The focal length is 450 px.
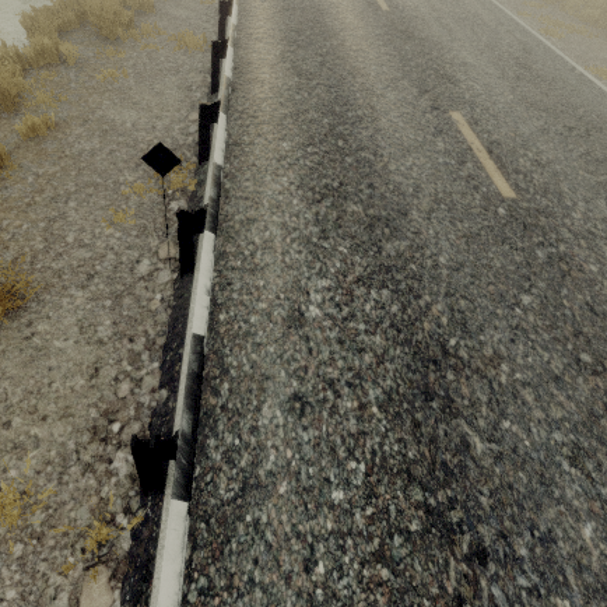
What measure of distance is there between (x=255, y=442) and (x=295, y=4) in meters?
10.5

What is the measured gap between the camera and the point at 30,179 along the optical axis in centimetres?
500

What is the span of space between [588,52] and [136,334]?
40.8 feet

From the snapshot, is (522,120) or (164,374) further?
(522,120)

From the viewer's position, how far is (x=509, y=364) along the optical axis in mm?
4012

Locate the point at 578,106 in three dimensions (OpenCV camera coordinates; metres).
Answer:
(4.70, -3.43, 7.98)

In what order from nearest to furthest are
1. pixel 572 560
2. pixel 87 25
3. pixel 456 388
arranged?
1. pixel 572 560
2. pixel 456 388
3. pixel 87 25

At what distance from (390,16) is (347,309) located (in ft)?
29.8

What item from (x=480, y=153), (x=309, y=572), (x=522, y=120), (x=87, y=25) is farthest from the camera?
(x=87, y=25)

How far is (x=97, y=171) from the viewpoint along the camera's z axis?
529 centimetres

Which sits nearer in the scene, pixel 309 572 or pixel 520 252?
pixel 309 572

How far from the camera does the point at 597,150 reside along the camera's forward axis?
6925 millimetres

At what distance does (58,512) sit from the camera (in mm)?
2943

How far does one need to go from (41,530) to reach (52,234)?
2.91m

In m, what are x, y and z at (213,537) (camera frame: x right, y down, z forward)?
(-0.58, 1.44, 2.88)

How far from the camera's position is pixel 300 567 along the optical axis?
112 inches

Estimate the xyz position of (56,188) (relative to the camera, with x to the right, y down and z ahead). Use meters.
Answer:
(-2.96, -1.38, 4.97)

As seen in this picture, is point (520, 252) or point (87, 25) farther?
point (87, 25)

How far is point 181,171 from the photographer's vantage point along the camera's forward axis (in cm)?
522

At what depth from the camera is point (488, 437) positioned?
355 centimetres

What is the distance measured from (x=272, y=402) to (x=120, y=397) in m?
1.20

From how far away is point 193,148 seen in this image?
19.2 ft

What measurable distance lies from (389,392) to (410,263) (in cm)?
152
